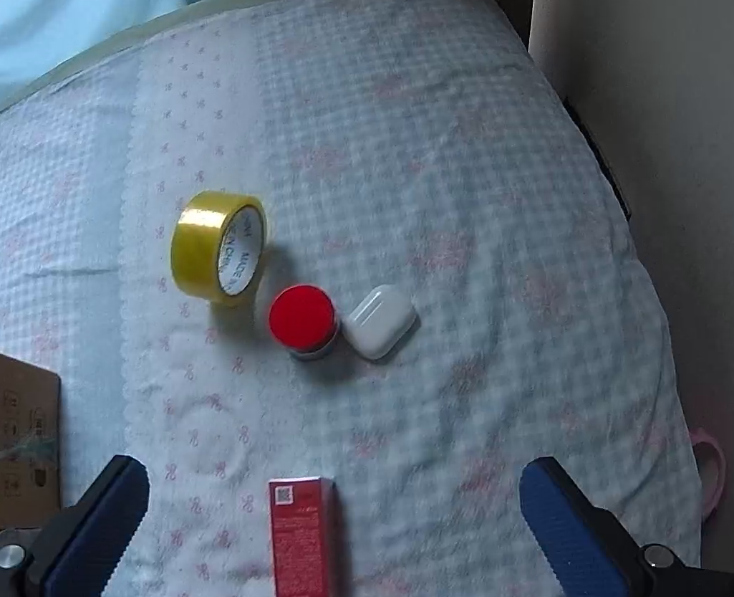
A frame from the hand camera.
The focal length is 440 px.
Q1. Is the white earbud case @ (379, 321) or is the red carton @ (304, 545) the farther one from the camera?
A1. The white earbud case is deeper.

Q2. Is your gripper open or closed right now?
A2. It's open

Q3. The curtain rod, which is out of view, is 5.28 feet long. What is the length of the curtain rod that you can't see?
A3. The curtain rod is 5.28 feet long.

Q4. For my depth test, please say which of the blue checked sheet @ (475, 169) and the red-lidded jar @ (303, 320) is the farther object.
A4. Looks like the blue checked sheet.

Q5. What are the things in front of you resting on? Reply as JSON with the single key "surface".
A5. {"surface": "patterned fabric sheet"}

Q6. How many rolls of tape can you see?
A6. You can see one roll of tape.

